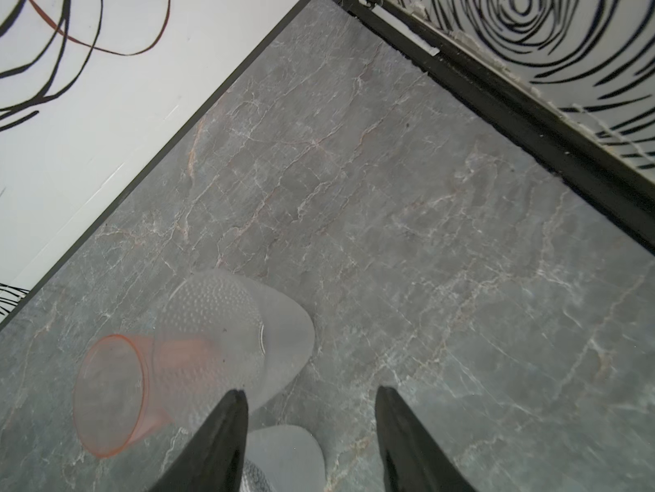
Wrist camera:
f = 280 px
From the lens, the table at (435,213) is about 21.5 centimetres away.
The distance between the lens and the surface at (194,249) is 28.6 centimetres.
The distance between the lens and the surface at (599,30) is 18.4 centimetres.
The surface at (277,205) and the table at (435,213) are 14.0 centimetres apart.
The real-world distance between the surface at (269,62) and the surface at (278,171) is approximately 12.9 centimetres.
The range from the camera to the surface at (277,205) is 26.3 centimetres.
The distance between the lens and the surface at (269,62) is 30.6 centimetres.
